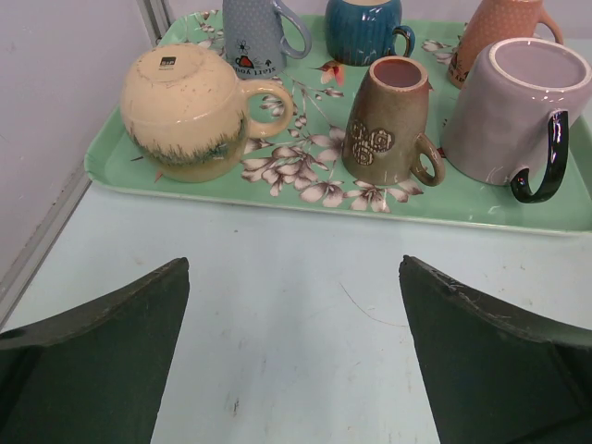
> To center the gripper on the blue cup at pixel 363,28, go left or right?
Right.
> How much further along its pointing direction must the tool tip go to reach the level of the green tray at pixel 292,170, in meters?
Around 0.16 m.
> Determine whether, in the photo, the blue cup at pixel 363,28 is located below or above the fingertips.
Above.
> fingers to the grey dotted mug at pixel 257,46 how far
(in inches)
Around 12 in.
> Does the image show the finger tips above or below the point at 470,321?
Above.
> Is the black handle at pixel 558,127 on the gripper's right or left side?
Right.
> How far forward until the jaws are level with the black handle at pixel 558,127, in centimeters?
Around 13 cm.
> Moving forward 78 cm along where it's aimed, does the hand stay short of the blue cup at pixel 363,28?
No.
